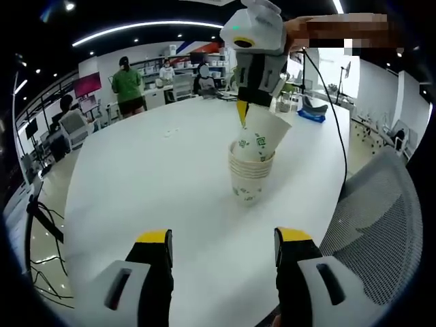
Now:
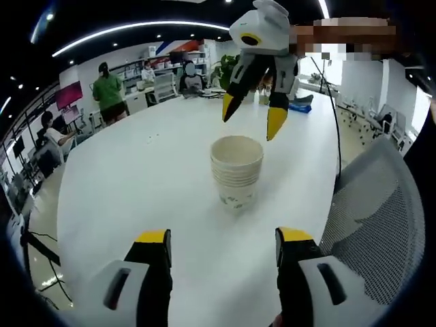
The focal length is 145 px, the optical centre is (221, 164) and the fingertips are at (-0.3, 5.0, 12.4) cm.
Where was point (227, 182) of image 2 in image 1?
[241, 173]
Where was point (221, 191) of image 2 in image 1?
[234, 182]
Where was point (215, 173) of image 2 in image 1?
[232, 163]
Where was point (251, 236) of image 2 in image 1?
[258, 231]
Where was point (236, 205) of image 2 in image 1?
[247, 197]
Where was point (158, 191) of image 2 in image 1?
[171, 183]
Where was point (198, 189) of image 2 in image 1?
[211, 183]
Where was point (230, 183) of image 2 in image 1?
[243, 173]
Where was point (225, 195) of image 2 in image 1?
[238, 186]
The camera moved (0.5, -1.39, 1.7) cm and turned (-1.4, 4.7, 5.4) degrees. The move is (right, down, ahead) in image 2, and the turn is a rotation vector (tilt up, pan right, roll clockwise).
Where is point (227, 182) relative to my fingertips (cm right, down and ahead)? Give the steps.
In image 1: (241, 173)
Lens distortion: too large to triangulate
Depth by eye ≈ 20.0 cm
Right of the camera = (x - centre x) · depth / focal length = (227 - 221) · 20.0 / 145 = 0.8 cm
Down from the camera = (y - centre y) · depth / focal length = (182 - 164) · 20.0 / 145 = 2.5 cm
From the fingertips = (right, down, depth) - fingertips = (0.8, 2.5, 20.0) - (-0.3, 5.0, 12.4) = (1.1, -2.5, 7.6) cm
Would the fingertips close on that exact spot? no
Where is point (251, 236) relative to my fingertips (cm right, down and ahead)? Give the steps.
In image 1: (258, 231)
Lens distortion: too large to triangulate
Depth by eye ≈ 21.5 cm
Right of the camera ≈ 5.0 cm
Down from the camera ≈ 12.1 cm
From the fingertips = (right, down, depth) - fingertips = (5.0, 12.1, 21.5) - (-0.3, 5.0, 12.4) = (5.3, 7.1, 9.1) cm
Would the fingertips close on that exact spot? no
